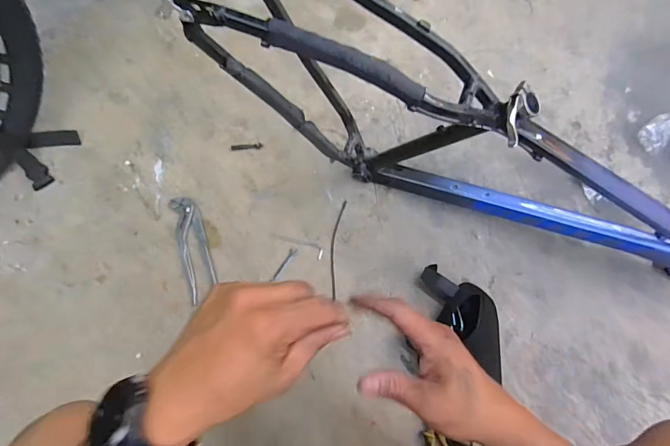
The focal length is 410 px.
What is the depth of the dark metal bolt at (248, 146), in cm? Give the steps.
Opposite edges: (229, 148), (263, 145)
True span ≈ 7.6 cm
Span in pixels = sqrt((263 - 229)^2 + (148 - 145)^2) = 34 px
Depth = focal length * true span / span in pixels = 410 * 7.6 / 34 = 91.6 cm
